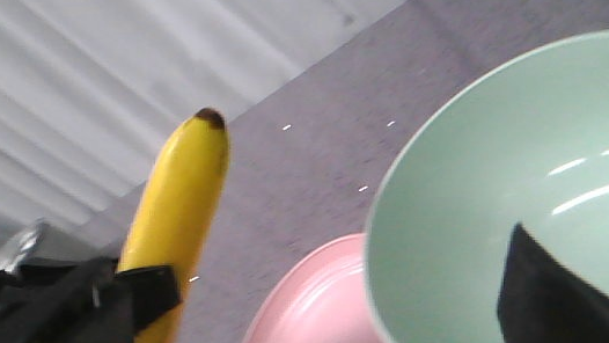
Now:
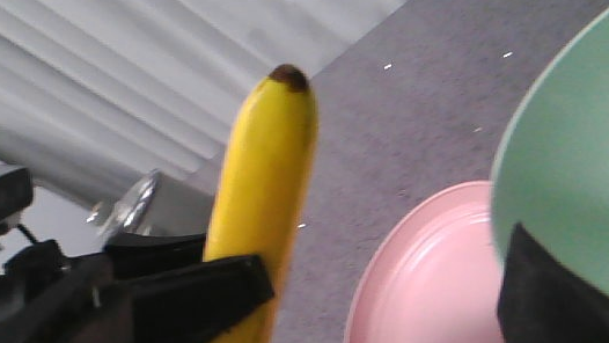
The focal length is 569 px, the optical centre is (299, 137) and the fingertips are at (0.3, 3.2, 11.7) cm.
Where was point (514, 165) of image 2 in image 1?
[388, 206]
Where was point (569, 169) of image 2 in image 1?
[431, 217]
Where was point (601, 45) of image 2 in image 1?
[459, 117]
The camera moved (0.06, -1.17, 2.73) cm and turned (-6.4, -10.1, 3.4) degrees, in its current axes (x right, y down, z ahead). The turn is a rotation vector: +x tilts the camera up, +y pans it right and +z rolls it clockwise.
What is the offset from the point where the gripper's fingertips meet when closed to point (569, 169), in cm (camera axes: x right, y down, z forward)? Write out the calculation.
In image 1: (431, 217)
Lens distortion: small, but the parallax is too slight for a reliable depth
Estimated depth: about 30.6 cm
Right of the camera = (x - centre x) * depth / focal length = (569 - 299) * 30.6 / 569 = 14.5 cm
Down from the camera = (y - centre y) * depth / focal length = (169 - 137) * 30.6 / 569 = 1.7 cm
Offset = (right, down, depth) - fingertips = (14.5, 1.7, 30.6) - (0.3, 3.2, 11.7) = (14.2, -1.5, 18.9) cm
Between the fingers? no
